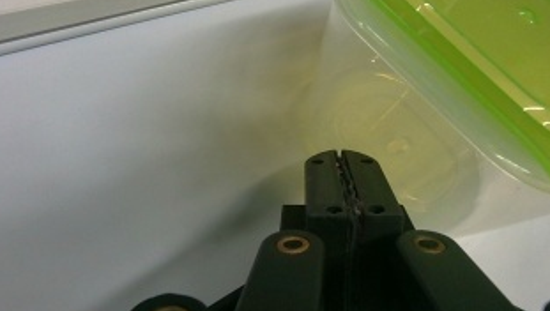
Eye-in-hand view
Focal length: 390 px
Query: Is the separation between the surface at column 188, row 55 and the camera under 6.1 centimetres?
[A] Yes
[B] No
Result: [B]
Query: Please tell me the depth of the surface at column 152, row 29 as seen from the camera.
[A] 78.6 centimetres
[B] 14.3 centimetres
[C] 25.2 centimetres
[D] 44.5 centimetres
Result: [B]
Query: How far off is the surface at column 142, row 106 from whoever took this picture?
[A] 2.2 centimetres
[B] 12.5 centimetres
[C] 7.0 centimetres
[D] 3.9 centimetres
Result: [B]
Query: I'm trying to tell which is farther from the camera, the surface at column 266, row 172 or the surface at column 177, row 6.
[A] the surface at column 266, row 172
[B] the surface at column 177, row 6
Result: [B]
